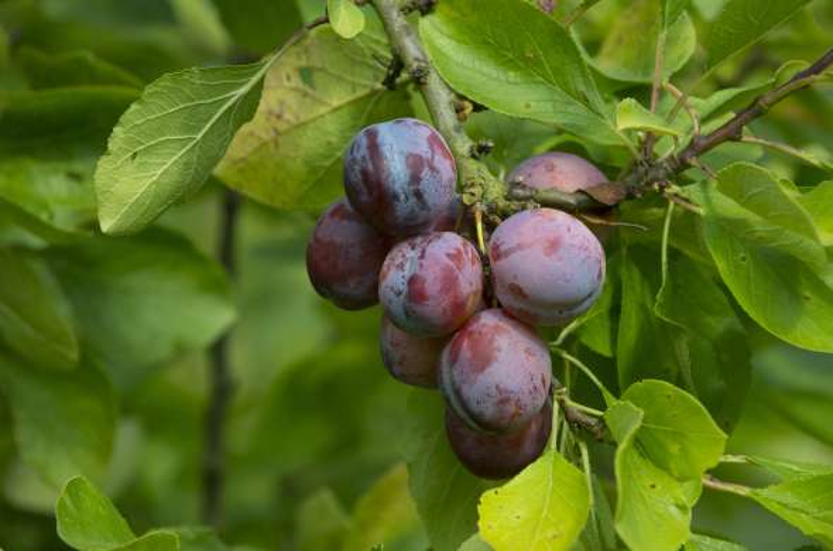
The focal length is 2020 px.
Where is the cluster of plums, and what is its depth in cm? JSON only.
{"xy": [453, 288], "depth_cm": 63.1}
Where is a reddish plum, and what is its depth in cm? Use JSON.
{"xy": [496, 372], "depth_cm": 63.1}
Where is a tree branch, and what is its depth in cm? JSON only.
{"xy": [219, 382], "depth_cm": 107.8}
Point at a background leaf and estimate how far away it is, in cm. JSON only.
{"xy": [143, 298], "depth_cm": 91.3}
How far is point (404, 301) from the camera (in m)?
0.634
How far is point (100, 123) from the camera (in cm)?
82.6
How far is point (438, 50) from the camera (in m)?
0.683
